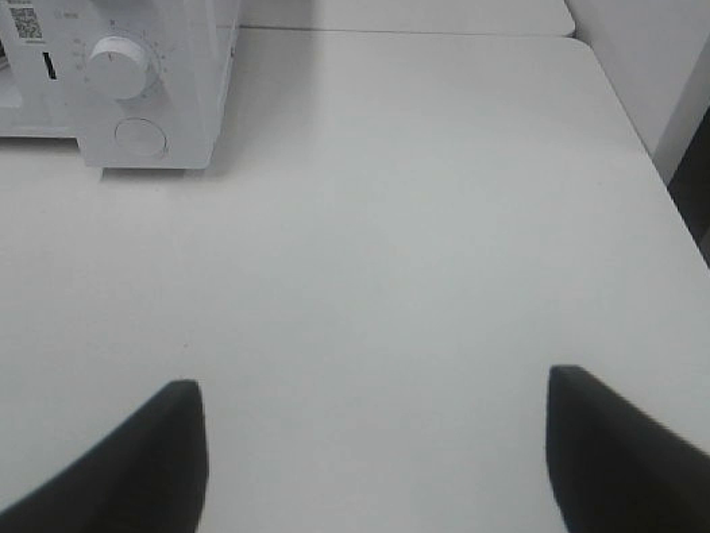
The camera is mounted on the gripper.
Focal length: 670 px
How much further along its pointing direction must the tool tip go to reach the level of the microwave seen at (180, 24)?
Options: 35 centimetres | 23 centimetres | 79 centimetres | 52 centimetres
35 centimetres

What's the sideways correction so the jaws line up with the microwave seen at (180, 24)?
Options: right: 11 centimetres | left: 11 centimetres
left: 11 centimetres

